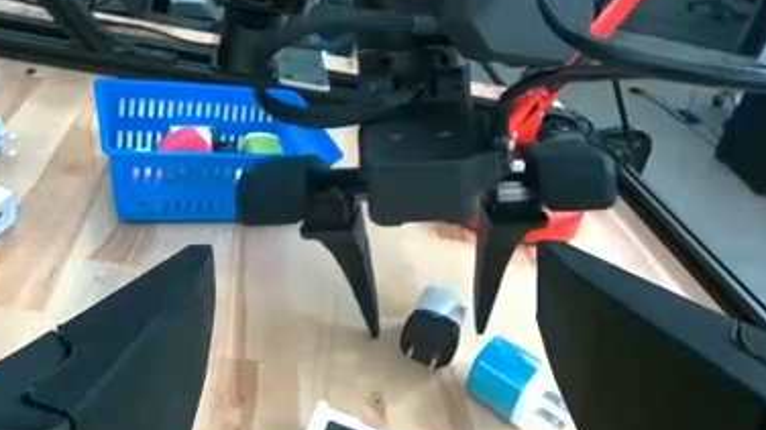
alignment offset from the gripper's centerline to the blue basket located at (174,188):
Left: 10.5 centimeters and down: 10.2 centimeters.
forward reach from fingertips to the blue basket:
28.4 centimeters.
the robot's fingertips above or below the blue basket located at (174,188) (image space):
Below.
